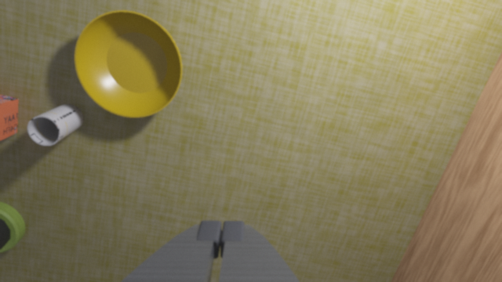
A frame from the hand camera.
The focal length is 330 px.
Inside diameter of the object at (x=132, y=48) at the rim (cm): 13.5
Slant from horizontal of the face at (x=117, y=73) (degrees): 0
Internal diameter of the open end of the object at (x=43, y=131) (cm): 3.8
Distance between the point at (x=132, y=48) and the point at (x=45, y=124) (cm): 16.2
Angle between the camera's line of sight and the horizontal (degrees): 70
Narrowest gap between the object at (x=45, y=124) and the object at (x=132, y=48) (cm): 4.5
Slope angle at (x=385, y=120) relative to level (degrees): 0
